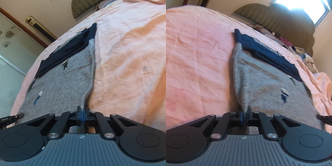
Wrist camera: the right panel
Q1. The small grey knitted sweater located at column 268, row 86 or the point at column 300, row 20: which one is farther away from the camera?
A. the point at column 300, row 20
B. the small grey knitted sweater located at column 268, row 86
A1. A.

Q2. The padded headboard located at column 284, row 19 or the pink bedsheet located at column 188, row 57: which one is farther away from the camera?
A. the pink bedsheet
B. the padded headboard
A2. B.

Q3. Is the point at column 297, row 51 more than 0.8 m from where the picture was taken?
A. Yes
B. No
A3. A.

